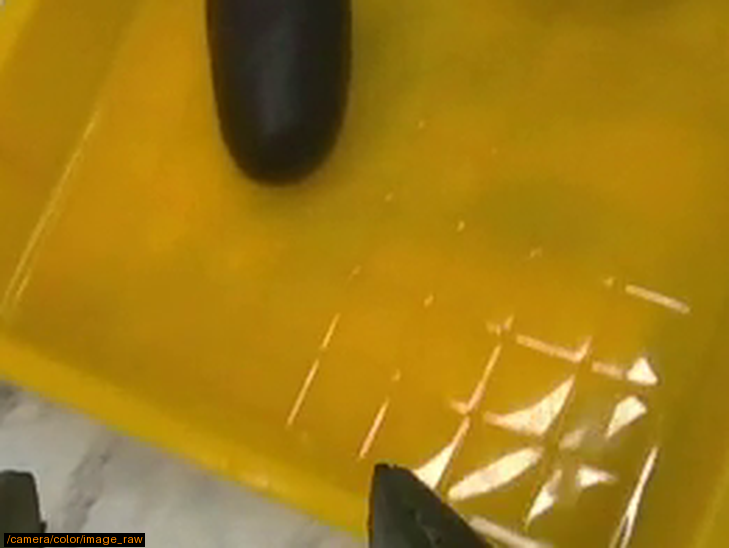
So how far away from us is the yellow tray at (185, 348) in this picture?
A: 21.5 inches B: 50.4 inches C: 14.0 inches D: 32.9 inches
C
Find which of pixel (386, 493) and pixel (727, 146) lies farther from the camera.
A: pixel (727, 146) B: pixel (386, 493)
A
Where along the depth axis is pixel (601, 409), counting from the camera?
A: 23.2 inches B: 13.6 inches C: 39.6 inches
B
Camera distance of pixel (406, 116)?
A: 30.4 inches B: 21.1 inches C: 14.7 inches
C
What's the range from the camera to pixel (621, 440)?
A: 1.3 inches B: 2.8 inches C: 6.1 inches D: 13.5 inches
D
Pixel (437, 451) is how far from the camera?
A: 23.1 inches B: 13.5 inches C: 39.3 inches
B
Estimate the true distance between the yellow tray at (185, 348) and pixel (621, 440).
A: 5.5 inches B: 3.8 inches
A
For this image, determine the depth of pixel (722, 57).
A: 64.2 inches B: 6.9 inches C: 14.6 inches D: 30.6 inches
C
